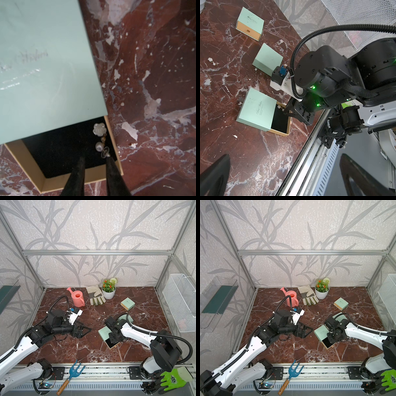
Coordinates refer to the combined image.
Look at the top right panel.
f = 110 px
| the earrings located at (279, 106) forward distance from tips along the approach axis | 26 centimetres. |
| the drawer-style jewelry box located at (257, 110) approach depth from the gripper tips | 20 centimetres. |
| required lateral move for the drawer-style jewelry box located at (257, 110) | Left. |
